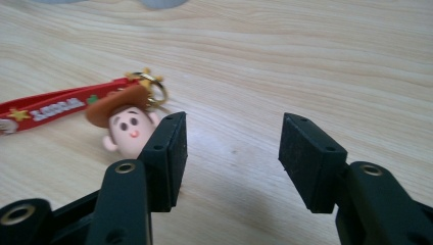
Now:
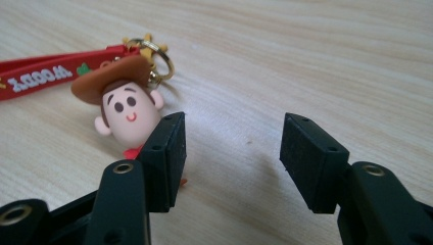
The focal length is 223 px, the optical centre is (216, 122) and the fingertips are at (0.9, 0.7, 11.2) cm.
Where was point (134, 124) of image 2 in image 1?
[137, 140]
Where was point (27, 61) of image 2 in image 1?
[45, 96]
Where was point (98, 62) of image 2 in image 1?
[105, 93]
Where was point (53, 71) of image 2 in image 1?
[67, 103]
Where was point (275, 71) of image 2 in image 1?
[254, 92]
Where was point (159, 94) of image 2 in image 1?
[157, 115]
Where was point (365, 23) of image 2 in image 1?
[329, 48]
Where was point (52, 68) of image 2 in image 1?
[66, 100]
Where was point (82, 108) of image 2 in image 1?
[91, 132]
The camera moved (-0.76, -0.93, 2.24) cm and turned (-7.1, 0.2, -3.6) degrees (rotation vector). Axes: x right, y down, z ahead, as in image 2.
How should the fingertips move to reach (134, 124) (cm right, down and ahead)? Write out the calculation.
In image 1: (137, 140)
Lens distortion: small
Corrected for the turn = (137, 140) rotated by (7.1, -0.2, 3.6) degrees = (136, 107)
Disparity in y = 107 - 124 = -17 px
Pixels from centre = 107 - 122 = -15 px
Depth = (focal length * move down - pixels from centre * move ahead) / disparity = (223 * (-0.93) - (-15) * 2.24) / (-17) = (-207.39 - (-33.6)) / (-17) = -173.79 / (-17) = 10.2 cm
Right of the camera = (x - centre x) * depth / focal length = (134 - 216) * 10.2 / 223 = -3.8 cm
Down from the camera = (y - centre y) * depth / focal length = (124 - 122) * 10.2 / 223 = 0.1 cm
From the fingertips = (right, down, depth) - fingertips = (-3.8, 0.1, 10.2) - (0.9, 0.7, 11.2) = (-4.7, -0.6, -1.0) cm
If I closed now, would that point be between the fingertips? maybe
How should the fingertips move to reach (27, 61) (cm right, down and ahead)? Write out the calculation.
In image 1: (45, 96)
Lens distortion: small, but the shift is too small to rely on once the turn is undone
Estimated depth ≈ 12.7 cm
Right of the camera = (x - centre x) * depth / focal length = (27 - 216) * 12.7 / 223 = -10.8 cm
Down from the camera = (y - centre y) * depth / focal length = (61 - 122) * 12.7 / 223 = -3.5 cm
From the fingertips = (right, down, depth) - fingertips = (-10.8, -3.5, 12.7) - (0.9, 0.7, 11.2) = (-11.7, -4.2, 1.5) cm
If I closed now, would that point be between the fingertips? no
